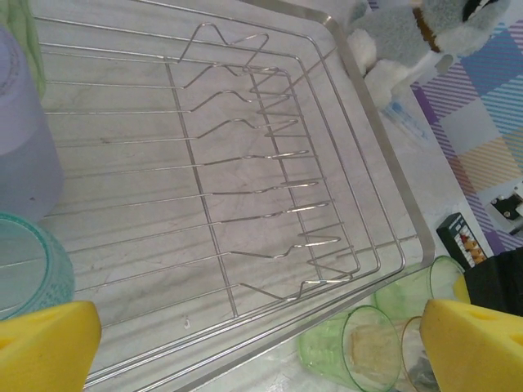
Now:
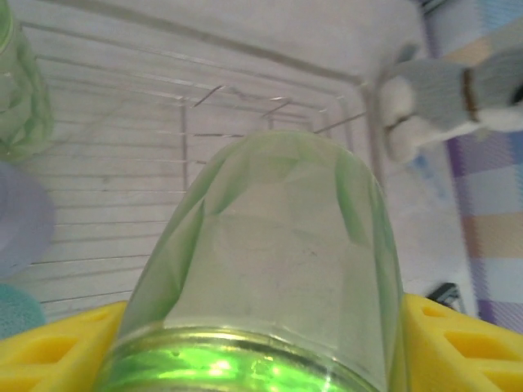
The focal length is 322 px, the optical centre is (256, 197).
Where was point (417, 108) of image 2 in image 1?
[380, 52]
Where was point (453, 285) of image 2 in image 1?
[458, 214]
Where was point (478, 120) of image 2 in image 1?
[438, 48]
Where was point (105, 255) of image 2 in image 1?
[118, 211]
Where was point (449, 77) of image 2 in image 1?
[402, 16]
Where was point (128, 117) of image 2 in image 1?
[116, 83]
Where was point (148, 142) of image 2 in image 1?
[140, 104]
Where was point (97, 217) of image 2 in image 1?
[104, 176]
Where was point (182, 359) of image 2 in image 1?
out of view
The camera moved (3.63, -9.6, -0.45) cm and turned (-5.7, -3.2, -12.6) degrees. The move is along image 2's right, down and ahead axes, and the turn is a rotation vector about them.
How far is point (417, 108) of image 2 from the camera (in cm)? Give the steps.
Match in image 1: (380, 52)
Lens distortion: small
Corrected for the turn = (380, 52) rotated by (5.7, 3.2, 12.6) degrees = (442, 43)
Disparity in y = 43 - 108 = -65 px
Pixels from centre = 43 - 197 = -154 px
Depth = (focal length * move down - pixels from centre * move ahead) / disparity = (322 * (-9.6) - (-154) * (-0.45)) / (-65) = (-3091.2 - 69.3) / (-65) = -3160.5 / (-65) = 48.6 cm
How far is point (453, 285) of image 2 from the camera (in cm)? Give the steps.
Match in image 1: (458, 214)
Lens distortion: small
Corrected for the turn = (458, 214) rotated by (5.7, 3.2, 12.6) degrees = (477, 229)
Disparity in y = 229 - 285 = -56 px
Pixels from centre = 229 - 197 = 32 px
Depth = (focal length * move down - pixels from centre * move ahead) / disparity = (322 * (-9.6) - 32 * (-0.45)) / (-56) = (-3091.2 - (-14.4)) / (-56) = -3076.8 / (-56) = 54.9 cm
